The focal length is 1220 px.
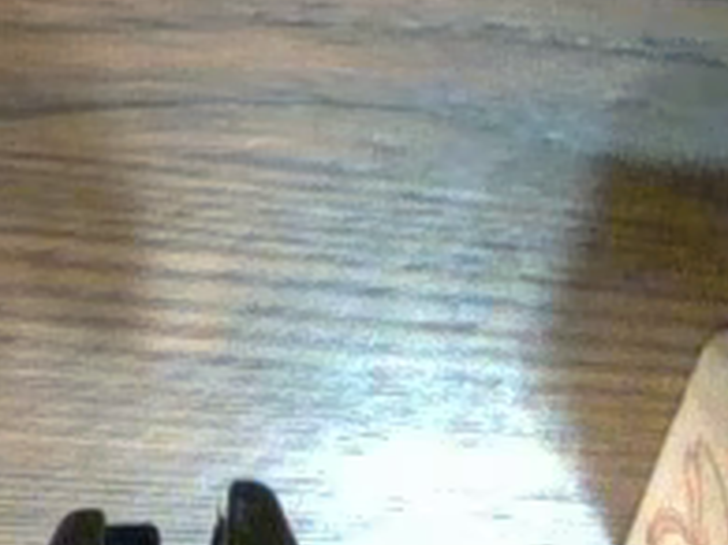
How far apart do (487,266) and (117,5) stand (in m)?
0.043

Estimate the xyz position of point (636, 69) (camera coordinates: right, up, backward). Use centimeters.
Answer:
(2.3, 1.8, -10.9)

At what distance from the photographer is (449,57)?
10.4cm

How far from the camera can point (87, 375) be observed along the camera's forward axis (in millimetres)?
110

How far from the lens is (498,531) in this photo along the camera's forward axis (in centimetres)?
13.3

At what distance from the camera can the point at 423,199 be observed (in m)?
0.110

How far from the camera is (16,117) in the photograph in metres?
0.096

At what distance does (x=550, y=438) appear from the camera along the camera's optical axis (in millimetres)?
128

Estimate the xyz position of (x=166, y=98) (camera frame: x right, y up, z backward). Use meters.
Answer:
(-0.016, 0.014, -0.099)

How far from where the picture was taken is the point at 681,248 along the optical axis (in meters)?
0.120

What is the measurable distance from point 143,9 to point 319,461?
5.0 cm

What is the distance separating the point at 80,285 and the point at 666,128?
5.4 centimetres

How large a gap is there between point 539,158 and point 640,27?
0.046 feet

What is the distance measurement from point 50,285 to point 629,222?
0.053 m

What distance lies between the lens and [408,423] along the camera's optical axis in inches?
4.82

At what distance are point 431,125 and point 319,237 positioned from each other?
0.014 m

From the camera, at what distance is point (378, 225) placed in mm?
110

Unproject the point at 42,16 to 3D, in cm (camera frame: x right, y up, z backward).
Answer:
(-2.5, 2.0, -9.2)
